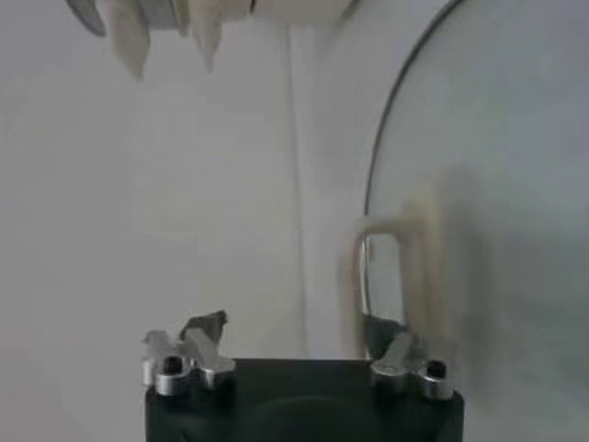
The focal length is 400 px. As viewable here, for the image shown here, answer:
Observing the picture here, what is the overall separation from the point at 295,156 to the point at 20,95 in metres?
0.410

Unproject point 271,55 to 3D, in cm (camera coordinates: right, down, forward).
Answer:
(-3.5, -25.1, 61.4)

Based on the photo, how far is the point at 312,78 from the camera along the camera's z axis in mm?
488

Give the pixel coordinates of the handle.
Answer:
(416, 249)

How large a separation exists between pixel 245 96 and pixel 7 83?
0.343 metres

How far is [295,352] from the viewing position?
2.053 ft

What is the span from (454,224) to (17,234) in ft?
1.948

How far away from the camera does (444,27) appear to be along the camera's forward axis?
0.237 meters

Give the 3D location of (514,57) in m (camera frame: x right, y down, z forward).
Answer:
(0.101, -0.075, 0.189)

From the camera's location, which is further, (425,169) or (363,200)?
(363,200)

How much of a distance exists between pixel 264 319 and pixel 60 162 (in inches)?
15.09

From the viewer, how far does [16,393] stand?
567 mm

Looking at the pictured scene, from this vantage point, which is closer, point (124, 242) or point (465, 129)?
point (465, 129)

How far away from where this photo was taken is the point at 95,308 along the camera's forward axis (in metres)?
0.581

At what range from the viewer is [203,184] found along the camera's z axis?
0.602m

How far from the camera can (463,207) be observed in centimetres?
23.3

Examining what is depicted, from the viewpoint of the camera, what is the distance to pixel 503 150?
19.9 centimetres

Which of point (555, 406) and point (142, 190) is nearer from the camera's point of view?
point (555, 406)
